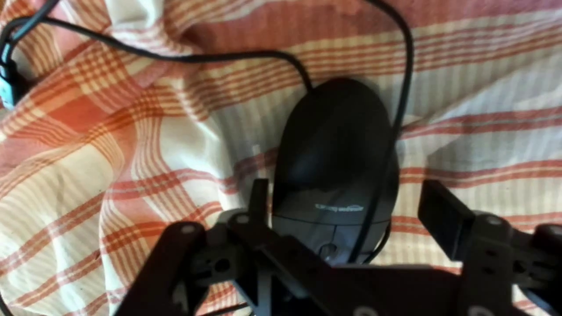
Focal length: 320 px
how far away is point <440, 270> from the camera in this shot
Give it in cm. 9.6 cm
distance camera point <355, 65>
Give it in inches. 5.6 in
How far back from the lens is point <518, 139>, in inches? 5.9 in
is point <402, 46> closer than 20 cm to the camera yep
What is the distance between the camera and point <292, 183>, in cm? 14.9 cm
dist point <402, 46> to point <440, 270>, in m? 0.090 m
